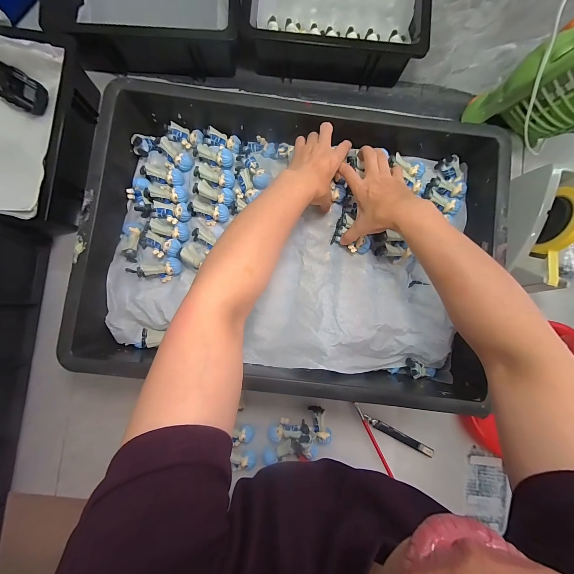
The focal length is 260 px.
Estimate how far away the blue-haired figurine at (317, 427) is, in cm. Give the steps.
Edges: (315, 405), (325, 444)
True size parallel to the image plane ≈ 7.0 cm
Apparent size = √((325 - 315)² + (444 - 405)²) = 40 px
Depth = focal length × true size / apparent size = 260 × 7.0 / 40 = 45.5 cm
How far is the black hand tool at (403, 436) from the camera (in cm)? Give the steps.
Edges: (363, 416), (433, 454)
True size parallel to the image plane ≈ 14.3 cm
Apparent size = √((433 - 363)² + (454 - 416)²) = 80 px
Depth = focal length × true size / apparent size = 260 × 14.3 / 80 = 46.5 cm
